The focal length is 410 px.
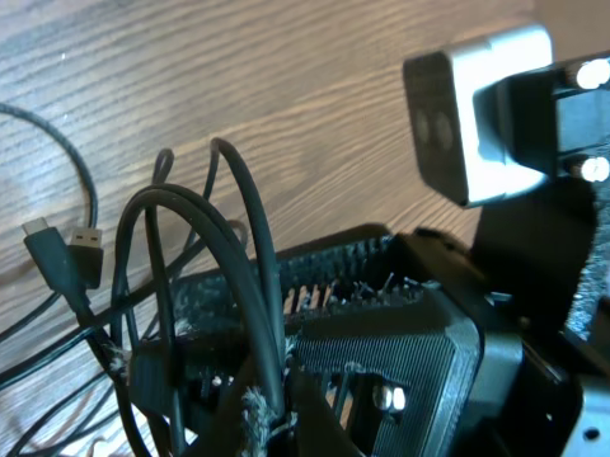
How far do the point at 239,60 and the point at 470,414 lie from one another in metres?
0.329

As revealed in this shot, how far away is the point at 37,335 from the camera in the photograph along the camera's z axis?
0.876ft

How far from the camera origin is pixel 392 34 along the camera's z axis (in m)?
0.467

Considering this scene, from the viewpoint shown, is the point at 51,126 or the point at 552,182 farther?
the point at 51,126

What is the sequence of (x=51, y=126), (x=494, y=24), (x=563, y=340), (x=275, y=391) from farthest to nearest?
(x=494, y=24), (x=51, y=126), (x=563, y=340), (x=275, y=391)

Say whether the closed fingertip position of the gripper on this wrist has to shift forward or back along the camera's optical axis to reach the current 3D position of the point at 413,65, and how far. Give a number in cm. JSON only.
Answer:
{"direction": "forward", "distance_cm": 2.4}

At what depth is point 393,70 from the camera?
0.473 m

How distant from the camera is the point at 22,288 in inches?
10.22

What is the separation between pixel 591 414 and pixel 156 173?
295mm

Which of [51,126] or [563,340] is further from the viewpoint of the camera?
[51,126]

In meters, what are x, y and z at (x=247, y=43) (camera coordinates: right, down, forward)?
(-0.050, -0.159, 0.353)

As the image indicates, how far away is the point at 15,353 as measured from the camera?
0.260 metres

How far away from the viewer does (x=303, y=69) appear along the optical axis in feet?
1.289

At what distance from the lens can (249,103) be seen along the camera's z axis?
0.358 metres

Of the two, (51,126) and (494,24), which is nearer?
(51,126)

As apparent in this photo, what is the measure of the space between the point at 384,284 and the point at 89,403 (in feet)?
0.853

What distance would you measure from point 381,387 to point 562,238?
5.9 centimetres

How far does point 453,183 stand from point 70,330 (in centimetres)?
27.6

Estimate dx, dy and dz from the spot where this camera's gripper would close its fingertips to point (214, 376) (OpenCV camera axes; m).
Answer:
(-0.016, 0.003, 0.005)

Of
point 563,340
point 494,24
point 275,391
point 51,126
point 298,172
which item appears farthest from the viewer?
point 494,24

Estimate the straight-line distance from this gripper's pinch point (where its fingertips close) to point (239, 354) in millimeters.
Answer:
11

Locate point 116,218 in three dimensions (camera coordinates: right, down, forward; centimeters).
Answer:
(-13.8, -0.7, 29.4)

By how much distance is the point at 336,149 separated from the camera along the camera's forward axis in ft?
1.399

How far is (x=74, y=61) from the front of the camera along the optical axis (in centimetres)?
26.9

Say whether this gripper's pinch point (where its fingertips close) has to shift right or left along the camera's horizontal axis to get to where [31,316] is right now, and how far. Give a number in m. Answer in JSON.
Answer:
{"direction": "left", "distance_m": 0.177}

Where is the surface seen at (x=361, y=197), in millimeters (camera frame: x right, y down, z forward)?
(61, -34, 455)

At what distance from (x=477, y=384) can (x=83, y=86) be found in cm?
29.5
